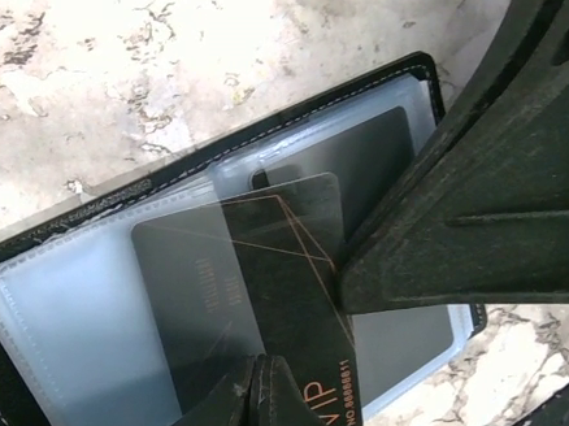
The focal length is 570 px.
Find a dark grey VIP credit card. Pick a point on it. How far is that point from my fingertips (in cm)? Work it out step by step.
Where the fingertips would meet: pixel (257, 367), depth: about 14.9 cm
Dark grey VIP credit card: pixel (239, 256), depth: about 14.4 cm
Forward = object depth - fingertip depth = 14.4 - 14.9 = -0.5 cm
Right of the fingertips: about -0.4 cm
Down from the fingertips: about -2.9 cm
Distance = sqrt(forward^2 + right^2 + down^2) = sqrt((-0.5)^2 + (-0.4)^2 + (-2.9)^2) = 3.0 cm
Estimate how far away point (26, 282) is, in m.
0.12
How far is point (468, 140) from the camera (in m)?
0.13
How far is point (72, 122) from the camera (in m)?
0.13
